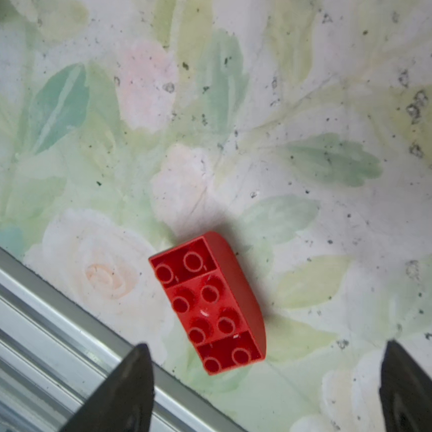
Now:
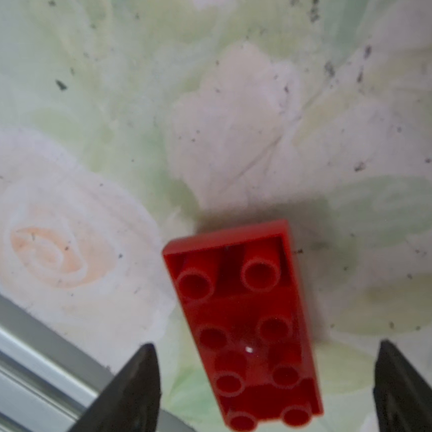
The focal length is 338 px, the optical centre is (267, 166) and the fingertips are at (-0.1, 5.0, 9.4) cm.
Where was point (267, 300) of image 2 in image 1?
[202, 278]
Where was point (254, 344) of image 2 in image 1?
[204, 306]
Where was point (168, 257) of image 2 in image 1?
[151, 261]
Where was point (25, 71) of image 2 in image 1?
[82, 180]
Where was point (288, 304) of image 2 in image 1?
[215, 278]
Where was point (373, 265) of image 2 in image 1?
[283, 255]
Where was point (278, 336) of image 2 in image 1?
[213, 297]
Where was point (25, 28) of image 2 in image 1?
[80, 160]
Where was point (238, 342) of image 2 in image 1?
[196, 305]
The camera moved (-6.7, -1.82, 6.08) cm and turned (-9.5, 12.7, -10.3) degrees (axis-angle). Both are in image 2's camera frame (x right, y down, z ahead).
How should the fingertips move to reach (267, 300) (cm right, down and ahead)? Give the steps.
Match in image 1: (202, 278)
Lens distortion: small
Without the rotation = (202, 278) rotated by (9.5, -12.7, 10.3) degrees = (109, 204)
Disparity in x = 109 - 267 = -158 px
Pixels from centre = 109 - 267 = -158 px
Depth = (focal length * move right - pixels from centre * move ahead) / disparity = (338 * (-6.7) - (-158) * 6.08) / (-158) = (-2264.6 - (-960.64)) / (-158) = -1303.96 / (-158) = 8.3 cm
Right of the camera ~ 0.0 cm
Down from the camera ~ 3.0 cm
Offset = (right, down, depth) - fingertips = (0.0, 3.0, 8.3) - (-0.1, 5.0, 9.4) = (0.1, -2.0, -1.1) cm
Would closing now pinch that exact spot? no
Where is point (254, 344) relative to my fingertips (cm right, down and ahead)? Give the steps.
Match in image 1: (204, 306)
Lens distortion: small
Without the rotation = (204, 306) rotated by (9.5, -12.7, 10.3) degrees = (107, 232)
Disparity in x = 107 - 254 = -147 px
Pixels from centre = 107 - 267 = -160 px
Depth = (focal length * move right - pixels from centre * move ahead) / disparity = (338 * (-6.7) - (-160) * 6.08) / (-147) = (-2264.6 - (-972.8)) / (-147) = -1291.8 / (-147) = 8.8 cm
Right of the camera ~ -0.3 cm
Down from the camera ~ 4.3 cm
Offset = (right, down, depth) - fingertips = (-0.3, 4.3, 8.8) - (-0.1, 5.0, 9.4) = (-0.2, -0.7, -0.6) cm
Would closing now pinch that exact spot? yes
